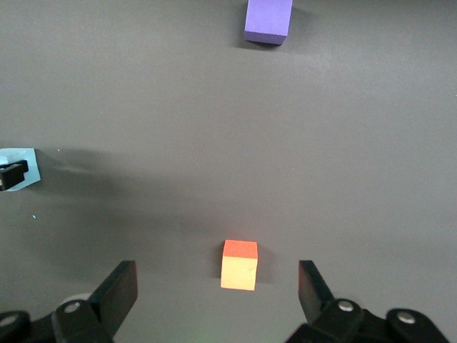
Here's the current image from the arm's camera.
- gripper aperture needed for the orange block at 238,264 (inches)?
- I'd say 2.4 inches.
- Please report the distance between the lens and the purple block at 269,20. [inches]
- I'd say 15.2 inches.
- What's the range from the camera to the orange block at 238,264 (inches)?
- It's about 18.5 inches away.
